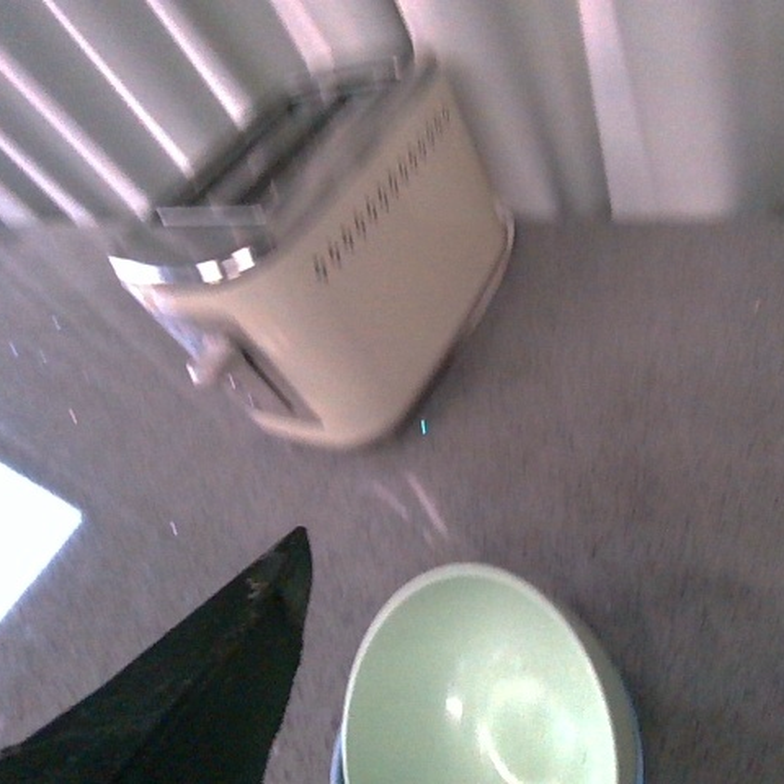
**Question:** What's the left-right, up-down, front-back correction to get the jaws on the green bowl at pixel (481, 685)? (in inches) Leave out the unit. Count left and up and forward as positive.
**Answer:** 0.5, -8.2, 5.1

